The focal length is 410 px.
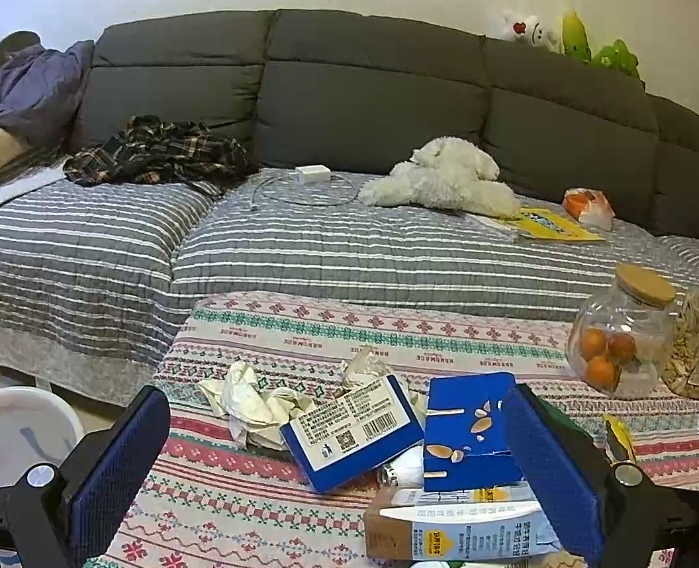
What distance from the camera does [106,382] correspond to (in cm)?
58.9

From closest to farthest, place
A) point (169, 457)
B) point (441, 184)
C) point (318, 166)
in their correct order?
point (169, 457) < point (441, 184) < point (318, 166)

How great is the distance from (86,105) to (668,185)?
66.29 inches

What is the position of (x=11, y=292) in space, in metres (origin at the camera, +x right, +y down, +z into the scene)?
(-0.581, 0.017, 0.526)

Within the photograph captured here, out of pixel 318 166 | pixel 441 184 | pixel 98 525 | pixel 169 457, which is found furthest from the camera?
pixel 318 166

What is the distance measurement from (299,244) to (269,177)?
37.3cm

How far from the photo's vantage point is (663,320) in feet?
1.171

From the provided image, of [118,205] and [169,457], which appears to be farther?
[118,205]

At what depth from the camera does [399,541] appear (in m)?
0.203

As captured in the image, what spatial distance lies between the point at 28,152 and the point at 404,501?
1.074m

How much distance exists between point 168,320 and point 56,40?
1.311 metres

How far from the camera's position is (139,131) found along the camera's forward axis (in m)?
0.787

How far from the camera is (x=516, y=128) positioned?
0.932 metres

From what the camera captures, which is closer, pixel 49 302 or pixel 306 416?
pixel 306 416

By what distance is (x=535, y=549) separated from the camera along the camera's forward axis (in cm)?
18.1

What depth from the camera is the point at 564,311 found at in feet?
1.681

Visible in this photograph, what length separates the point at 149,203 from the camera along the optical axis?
0.605 m

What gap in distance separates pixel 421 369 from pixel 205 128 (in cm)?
78.4

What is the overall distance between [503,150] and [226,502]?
96.9cm

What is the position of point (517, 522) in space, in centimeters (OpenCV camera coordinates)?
(9.6, 13.5, 18.8)

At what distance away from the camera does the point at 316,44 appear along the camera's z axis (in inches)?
36.18

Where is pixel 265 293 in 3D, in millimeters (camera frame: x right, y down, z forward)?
(-102, 12, 489)

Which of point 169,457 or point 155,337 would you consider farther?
point 155,337
